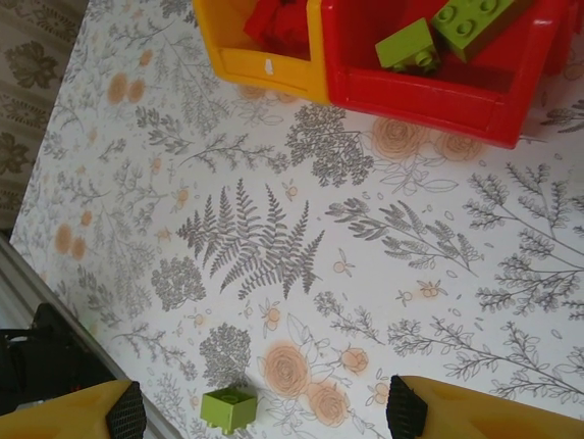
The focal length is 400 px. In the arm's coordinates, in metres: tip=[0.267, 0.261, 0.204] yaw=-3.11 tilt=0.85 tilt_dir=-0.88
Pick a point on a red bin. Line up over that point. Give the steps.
Red bin: pixel (421, 97)
Spot straight below the gripper: (439, 347)
Error right in the image ≈ 0.014 m, ignoring height (the point only appears left of the landing spot because of the viewpoint)
Error up in the image ≈ 0.144 m
Image right, in the arm's axes = (cos(yaw), sin(yaw)) = (cos(-3.11), sin(-3.11)) = (-1.000, -0.032)
Image up, in the arm's axes = (-sin(yaw), cos(yaw)) = (0.032, -1.000)
Move = error right × image right + error up × image up = 0.014 × (-1.000, -0.032) + 0.144 × (0.032, -1.000) = (-0.009, -0.144) m
Goal = tip + move = (0.267, 0.261) + (-0.009, -0.144) = (0.258, 0.117) m
Distance to move = √((-0.009)² + (-0.144)²) = 0.144 m
Lined up already (within 0.02 m)? 0.144 ≥ 0.02, so no
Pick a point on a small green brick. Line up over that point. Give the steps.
Small green brick: pixel (229, 407)
Spot straight below the gripper: (439, 347)
Error right in the image ≈ -0.144 m
Error up in the image ≈ -0.043 m
Image right, in the arm's axes = (cos(yaw), sin(yaw)) = (cos(-3.11), sin(-3.11)) = (-1.000, -0.032)
Image up, in the arm's axes = (-sin(yaw), cos(yaw)) = (0.032, -1.000)
Move = error right × image right + error up × image up = -0.144 × (-1.000, -0.032) + (-0.043) × (0.032, -1.000) = (0.143, 0.048) m
Goal = tip + move = (0.267, 0.261) + (0.143, 0.048) = (0.410, 0.309) m
Distance to move = √(0.143² + 0.048²) = 0.151 m
Lined up already (within 0.02 m)? 0.151 ≥ 0.02, so no
